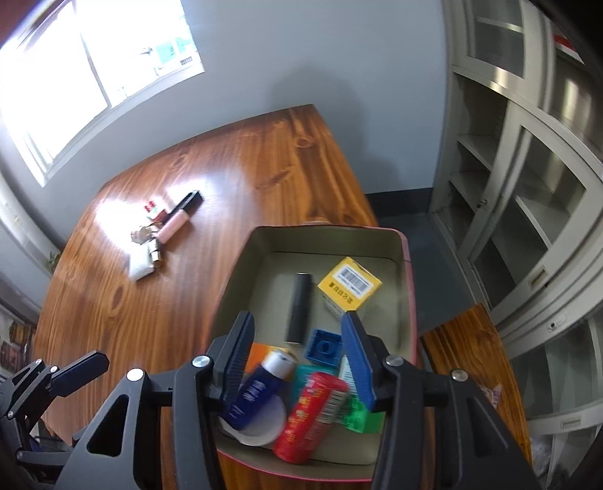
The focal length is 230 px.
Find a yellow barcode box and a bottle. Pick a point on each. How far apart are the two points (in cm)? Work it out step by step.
Yellow barcode box: at (349, 288), depth ≈ 20.7 cm
Bottle: at (256, 392), depth ≈ 16.9 cm
Difference in the image plane ≈ 11.7 cm
Depth difference = 20.7 − 16.9 = 3.8 cm
Distance = √(difference in the image plane² + depth difference²) = √(11.7² + 3.8²) = 12.3 cm
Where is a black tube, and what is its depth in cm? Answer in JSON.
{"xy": [300, 307], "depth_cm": 24.4}
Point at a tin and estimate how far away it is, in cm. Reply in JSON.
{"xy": [409, 271], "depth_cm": 20.1}
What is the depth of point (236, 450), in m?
0.15
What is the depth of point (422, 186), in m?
1.08
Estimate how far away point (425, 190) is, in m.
1.10
